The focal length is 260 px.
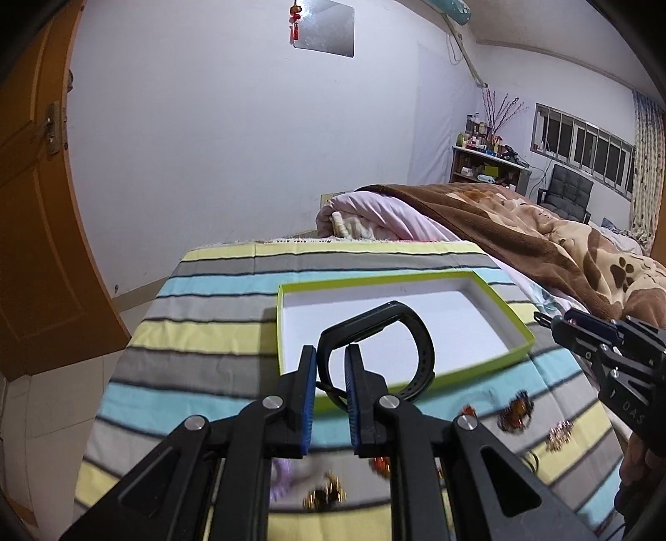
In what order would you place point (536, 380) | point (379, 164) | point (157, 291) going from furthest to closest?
1. point (379, 164)
2. point (157, 291)
3. point (536, 380)

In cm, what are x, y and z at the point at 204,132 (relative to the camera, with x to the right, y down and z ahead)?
(-55.9, -68.7, 90.2)

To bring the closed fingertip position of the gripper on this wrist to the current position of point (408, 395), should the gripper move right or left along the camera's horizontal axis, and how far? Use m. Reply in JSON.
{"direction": "right", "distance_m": 0.041}

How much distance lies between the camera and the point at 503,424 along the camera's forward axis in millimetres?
176

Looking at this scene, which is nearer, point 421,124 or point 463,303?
point 463,303

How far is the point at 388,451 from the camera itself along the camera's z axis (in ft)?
0.206

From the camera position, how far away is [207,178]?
1027 millimetres

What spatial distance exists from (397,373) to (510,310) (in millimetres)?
175

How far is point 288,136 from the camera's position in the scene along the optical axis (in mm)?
1138

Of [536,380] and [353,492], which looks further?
[536,380]

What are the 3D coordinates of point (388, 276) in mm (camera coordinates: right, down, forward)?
(76, -11, 319)

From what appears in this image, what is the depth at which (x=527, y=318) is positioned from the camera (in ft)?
0.945

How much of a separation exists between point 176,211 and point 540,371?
52.49 inches

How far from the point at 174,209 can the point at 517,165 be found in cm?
245.5

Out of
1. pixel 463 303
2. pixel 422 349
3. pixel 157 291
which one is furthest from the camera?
pixel 157 291

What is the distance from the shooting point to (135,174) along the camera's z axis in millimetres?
804

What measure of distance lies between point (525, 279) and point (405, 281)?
0.368m

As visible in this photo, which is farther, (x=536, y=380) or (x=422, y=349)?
(x=536, y=380)

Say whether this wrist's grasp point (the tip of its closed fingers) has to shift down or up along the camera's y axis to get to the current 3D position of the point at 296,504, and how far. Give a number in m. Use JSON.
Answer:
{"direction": "down", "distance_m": 0.121}

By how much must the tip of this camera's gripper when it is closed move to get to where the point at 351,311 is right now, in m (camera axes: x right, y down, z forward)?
(0.027, -0.004, 0.176)

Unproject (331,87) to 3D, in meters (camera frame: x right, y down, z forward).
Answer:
(0.016, -1.086, 1.093)

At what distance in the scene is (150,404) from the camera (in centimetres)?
18.0

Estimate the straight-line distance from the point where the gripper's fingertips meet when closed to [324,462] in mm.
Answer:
106

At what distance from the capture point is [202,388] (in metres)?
0.207

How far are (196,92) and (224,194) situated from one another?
538mm

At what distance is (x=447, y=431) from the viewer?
6.3cm

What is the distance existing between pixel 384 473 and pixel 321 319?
182 millimetres
